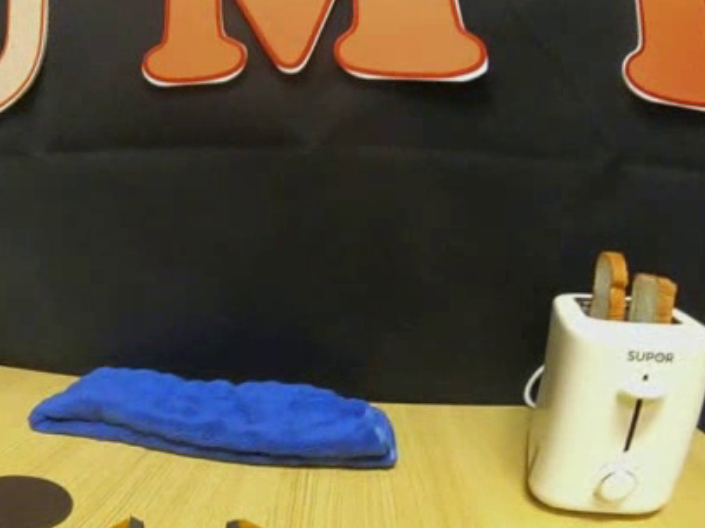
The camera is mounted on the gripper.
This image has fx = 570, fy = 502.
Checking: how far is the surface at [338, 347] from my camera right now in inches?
Approximately 23.5 in.
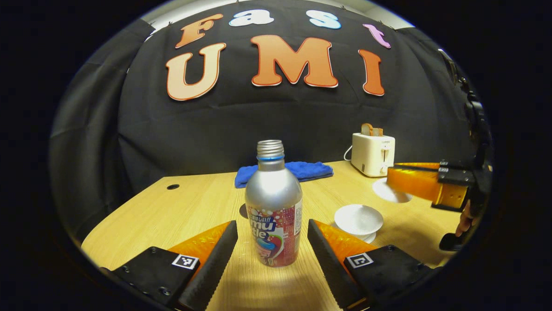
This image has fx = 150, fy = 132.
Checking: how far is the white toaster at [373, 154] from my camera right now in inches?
Approximately 17.1 in.
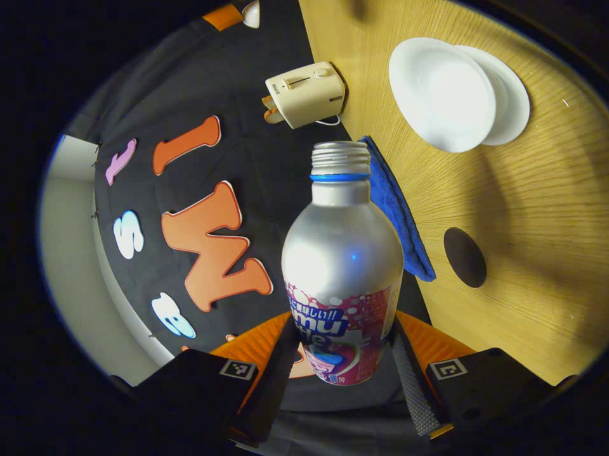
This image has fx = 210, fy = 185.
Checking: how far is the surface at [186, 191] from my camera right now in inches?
Approximately 22.1 in.
